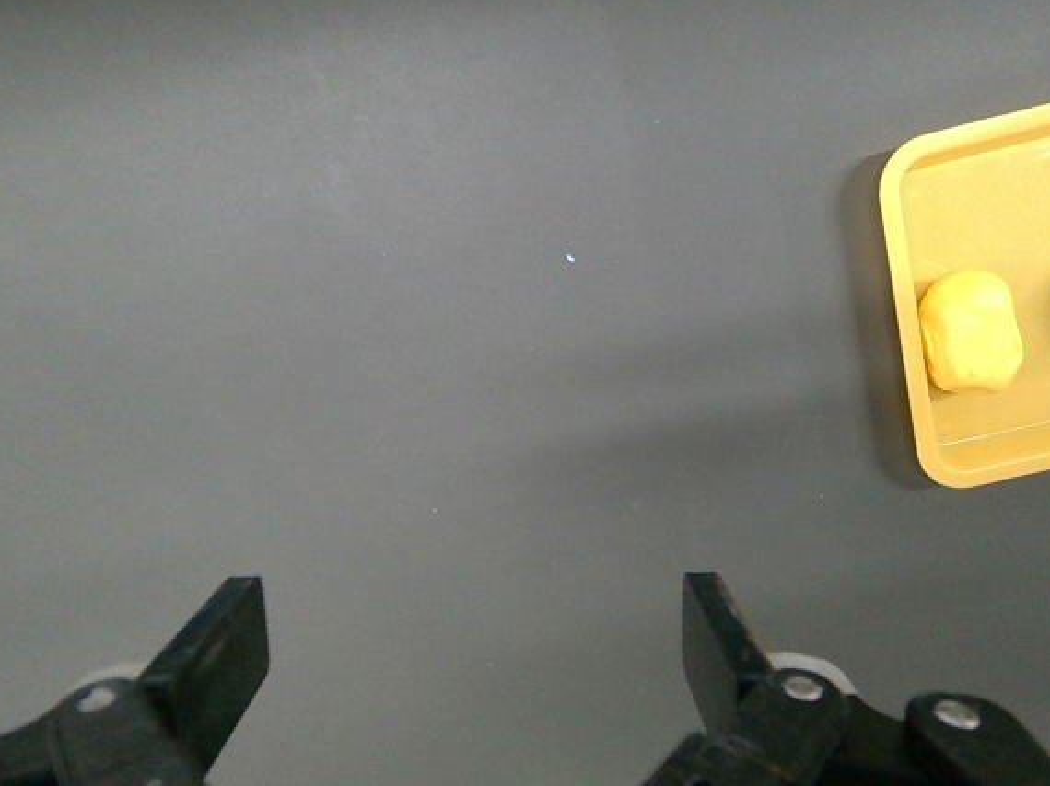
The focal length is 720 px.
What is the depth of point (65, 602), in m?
0.588
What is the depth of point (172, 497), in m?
0.569
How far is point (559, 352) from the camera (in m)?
0.543
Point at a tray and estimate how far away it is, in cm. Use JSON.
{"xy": [1001, 196], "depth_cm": 51.3}
